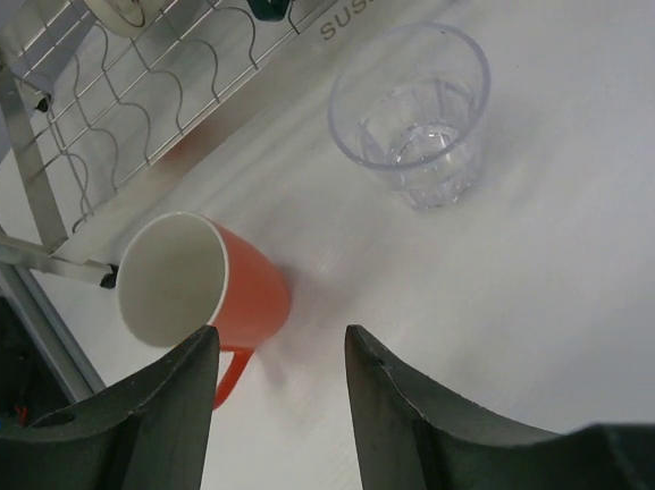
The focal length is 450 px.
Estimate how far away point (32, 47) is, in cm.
46.9
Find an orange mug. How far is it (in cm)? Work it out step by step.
Location: (190, 275)
Endpoints: (134, 237), (255, 347)
Size in pixels = √((255 − 134)² + (347 − 237)²) = 164 px
Real size ≈ 10.6 cm
Distance from the camera = focal length × real size / size in pixels = 450 × 10.6 / 164 = 29.1 cm
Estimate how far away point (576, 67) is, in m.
0.28
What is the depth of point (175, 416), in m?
0.09
